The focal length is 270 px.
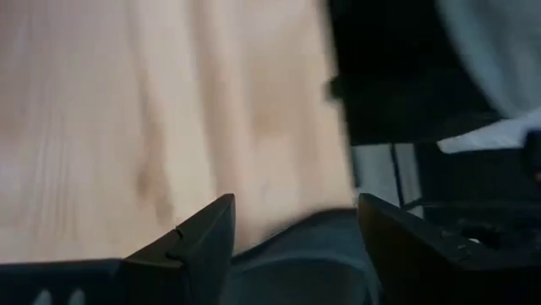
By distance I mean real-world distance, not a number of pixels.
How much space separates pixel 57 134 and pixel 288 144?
0.641ft

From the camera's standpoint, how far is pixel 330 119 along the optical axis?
334 millimetres

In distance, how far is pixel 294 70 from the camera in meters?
0.308

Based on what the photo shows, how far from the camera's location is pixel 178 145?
221 mm

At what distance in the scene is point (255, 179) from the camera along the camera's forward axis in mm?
262

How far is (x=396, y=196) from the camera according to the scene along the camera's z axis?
1897mm

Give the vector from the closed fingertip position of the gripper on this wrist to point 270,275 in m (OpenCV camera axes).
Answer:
(-0.011, 0.079, 0.113)

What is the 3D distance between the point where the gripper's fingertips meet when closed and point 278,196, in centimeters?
16.8

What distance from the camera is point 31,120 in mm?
168

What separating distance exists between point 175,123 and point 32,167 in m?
0.094

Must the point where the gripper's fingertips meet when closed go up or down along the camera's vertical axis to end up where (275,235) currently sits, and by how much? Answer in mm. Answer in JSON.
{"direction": "down", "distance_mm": 58}

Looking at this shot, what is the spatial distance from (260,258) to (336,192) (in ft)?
0.465

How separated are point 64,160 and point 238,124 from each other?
0.445 ft

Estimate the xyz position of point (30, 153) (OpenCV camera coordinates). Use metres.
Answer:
(-0.149, -0.001, 0.167)

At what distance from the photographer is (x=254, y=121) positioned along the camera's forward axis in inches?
10.58

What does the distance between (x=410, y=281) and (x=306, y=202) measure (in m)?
0.227

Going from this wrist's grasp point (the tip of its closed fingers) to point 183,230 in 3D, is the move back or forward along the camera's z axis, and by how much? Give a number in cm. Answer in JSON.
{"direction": "back", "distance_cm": 3.7}

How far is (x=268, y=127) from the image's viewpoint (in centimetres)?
27.8

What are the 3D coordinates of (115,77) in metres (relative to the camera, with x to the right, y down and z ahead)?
(-0.114, -0.056, 0.196)

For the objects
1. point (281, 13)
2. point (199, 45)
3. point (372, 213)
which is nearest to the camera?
point (372, 213)

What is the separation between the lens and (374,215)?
0.091 meters

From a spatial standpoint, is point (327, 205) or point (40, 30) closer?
point (40, 30)

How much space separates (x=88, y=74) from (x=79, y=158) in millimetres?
59

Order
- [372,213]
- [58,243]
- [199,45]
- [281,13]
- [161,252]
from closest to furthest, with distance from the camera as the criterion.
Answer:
[161,252]
[372,213]
[58,243]
[199,45]
[281,13]

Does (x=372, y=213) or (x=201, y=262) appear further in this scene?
(x=372, y=213)

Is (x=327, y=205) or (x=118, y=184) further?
(x=327, y=205)

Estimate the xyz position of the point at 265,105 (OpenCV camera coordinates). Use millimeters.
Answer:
(-8, -50, 278)
